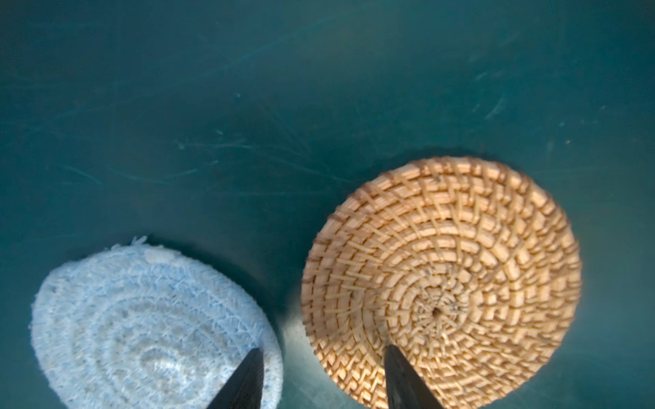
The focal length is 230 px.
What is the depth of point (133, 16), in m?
0.073
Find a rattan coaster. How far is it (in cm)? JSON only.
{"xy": [442, 269], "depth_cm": 8.4}
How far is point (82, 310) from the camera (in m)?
0.096
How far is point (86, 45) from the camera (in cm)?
7.6
